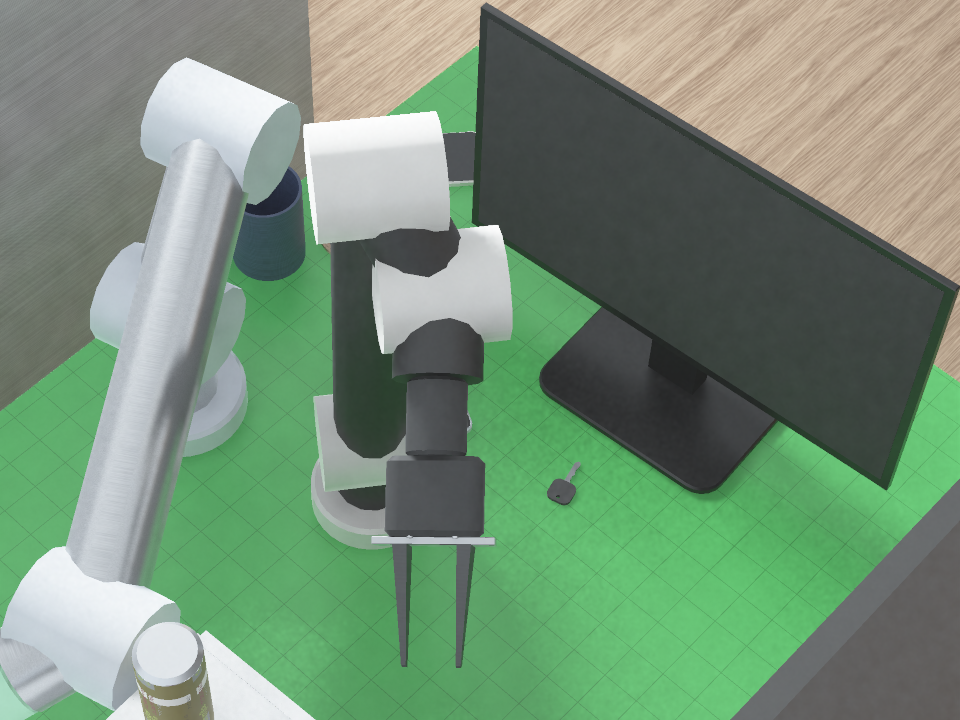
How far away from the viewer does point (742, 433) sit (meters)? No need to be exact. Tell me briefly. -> Roughly 2.1 meters from the viewpoint.
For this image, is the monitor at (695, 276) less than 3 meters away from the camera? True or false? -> True.
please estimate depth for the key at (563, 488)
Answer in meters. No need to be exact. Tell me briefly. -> Estimated at 2.1 meters.
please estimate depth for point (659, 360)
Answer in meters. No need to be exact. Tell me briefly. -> Estimated at 2.2 meters.
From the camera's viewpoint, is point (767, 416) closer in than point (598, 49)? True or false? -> True.
